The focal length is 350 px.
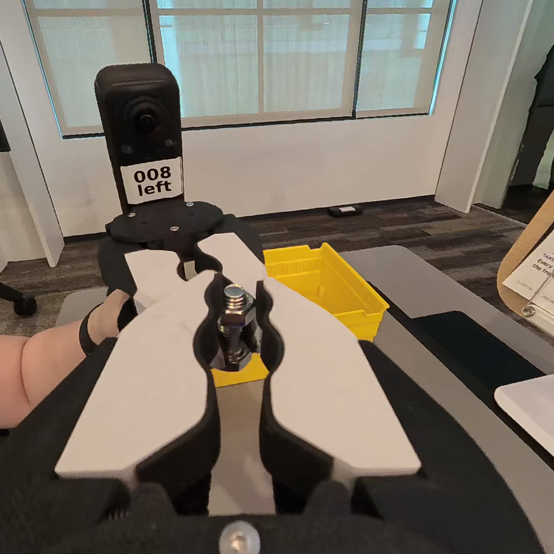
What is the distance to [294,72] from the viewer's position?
278.0 cm

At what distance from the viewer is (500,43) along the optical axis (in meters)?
2.84

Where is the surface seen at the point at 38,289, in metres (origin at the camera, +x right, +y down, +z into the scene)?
(-1.481, 0.085, 2.069)

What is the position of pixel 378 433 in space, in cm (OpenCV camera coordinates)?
(2.0, 3.1, 7.1)

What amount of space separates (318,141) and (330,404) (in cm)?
312.8

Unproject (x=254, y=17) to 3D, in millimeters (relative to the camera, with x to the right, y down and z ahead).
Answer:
(-169, -1771, 2542)

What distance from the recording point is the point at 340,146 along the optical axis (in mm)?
3067

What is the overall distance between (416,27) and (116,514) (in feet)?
11.86

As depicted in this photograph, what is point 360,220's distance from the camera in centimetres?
313.8

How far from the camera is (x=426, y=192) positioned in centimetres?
354.2

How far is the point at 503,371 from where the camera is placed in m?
0.52

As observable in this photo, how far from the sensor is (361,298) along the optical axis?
0.53m

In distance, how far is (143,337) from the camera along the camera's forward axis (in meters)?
0.09

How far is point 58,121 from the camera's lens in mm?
2391

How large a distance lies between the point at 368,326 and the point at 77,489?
457mm
